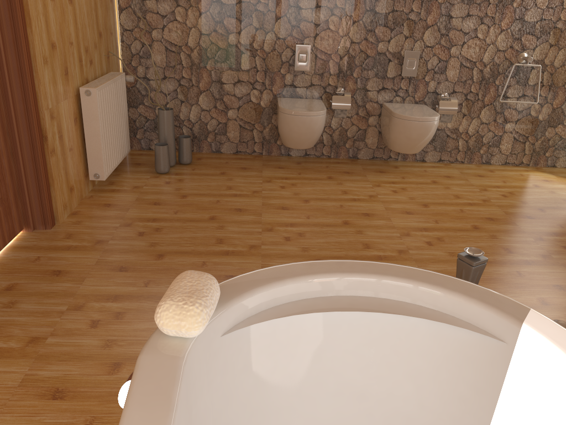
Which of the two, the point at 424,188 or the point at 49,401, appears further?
the point at 424,188

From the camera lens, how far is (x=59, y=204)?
2.82 metres

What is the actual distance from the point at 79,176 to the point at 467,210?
2585 millimetres

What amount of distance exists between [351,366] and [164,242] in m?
1.73

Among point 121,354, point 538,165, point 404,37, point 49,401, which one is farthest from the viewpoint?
point 538,165

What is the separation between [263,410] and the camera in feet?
3.79

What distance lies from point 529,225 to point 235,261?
77.4 inches

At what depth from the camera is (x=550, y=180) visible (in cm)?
409

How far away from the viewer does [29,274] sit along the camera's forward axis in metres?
2.34

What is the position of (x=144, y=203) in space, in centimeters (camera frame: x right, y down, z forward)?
(-90, -6, 318)

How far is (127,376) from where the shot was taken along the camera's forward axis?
176 centimetres

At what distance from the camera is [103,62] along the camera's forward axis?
3498 mm

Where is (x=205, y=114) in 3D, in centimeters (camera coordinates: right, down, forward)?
(-65, -82, 410)

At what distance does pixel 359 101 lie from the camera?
409 centimetres

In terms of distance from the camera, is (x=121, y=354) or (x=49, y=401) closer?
(x=49, y=401)

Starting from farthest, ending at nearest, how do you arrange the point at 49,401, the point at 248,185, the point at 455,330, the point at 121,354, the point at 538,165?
the point at 538,165
the point at 248,185
the point at 121,354
the point at 49,401
the point at 455,330

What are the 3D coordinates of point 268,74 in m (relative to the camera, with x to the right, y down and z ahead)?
(-0.12, -1.12, 3.98)

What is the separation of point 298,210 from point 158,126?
1337 millimetres

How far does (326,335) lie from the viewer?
1.18 metres

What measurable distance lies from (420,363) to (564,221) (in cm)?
265

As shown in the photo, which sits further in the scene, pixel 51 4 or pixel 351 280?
pixel 51 4

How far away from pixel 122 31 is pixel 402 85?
228 centimetres

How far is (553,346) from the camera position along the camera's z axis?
94cm
